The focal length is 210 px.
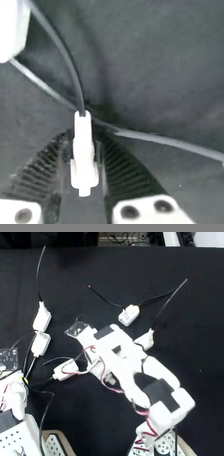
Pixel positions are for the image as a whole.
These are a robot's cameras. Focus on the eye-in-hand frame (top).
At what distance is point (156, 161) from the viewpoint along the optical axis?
0.133 meters

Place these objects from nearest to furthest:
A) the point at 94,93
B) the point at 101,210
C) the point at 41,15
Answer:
the point at 41,15
the point at 94,93
the point at 101,210

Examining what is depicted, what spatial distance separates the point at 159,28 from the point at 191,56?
20 millimetres

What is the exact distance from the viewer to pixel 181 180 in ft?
0.462

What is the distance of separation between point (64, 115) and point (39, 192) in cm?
4.6

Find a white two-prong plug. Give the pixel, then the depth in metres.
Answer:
(83, 161), 0.115 metres

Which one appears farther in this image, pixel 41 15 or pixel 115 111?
pixel 115 111

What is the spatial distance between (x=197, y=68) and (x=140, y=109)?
0.034m

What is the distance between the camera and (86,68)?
10.3cm

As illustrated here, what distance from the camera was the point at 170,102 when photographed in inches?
4.39

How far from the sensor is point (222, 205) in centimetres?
15.3

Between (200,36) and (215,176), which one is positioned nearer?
(200,36)

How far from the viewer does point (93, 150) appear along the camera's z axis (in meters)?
0.117

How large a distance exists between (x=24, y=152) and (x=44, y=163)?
0.042m

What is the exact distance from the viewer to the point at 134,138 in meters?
0.124

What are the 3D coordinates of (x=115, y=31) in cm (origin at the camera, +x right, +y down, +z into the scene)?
(0.2, -3.6, 9.4)

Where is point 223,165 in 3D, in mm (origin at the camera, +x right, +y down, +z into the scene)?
(68, 32, 132)

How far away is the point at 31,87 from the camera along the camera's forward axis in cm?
10.9
